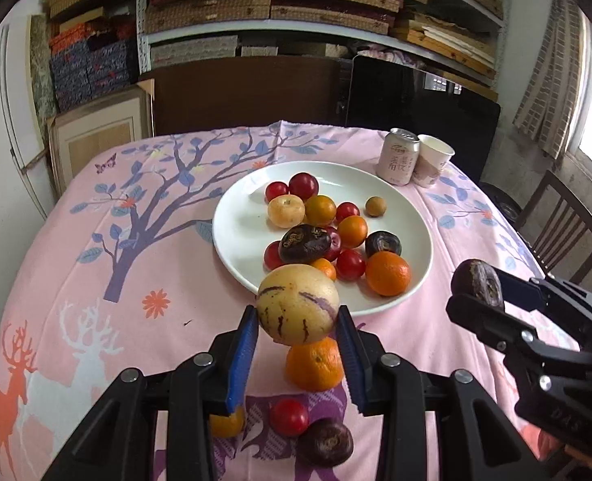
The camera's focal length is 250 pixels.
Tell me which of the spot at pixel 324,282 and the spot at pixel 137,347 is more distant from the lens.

the spot at pixel 137,347

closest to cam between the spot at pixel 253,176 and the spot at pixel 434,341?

the spot at pixel 434,341

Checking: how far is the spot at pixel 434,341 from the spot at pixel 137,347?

11.7 in

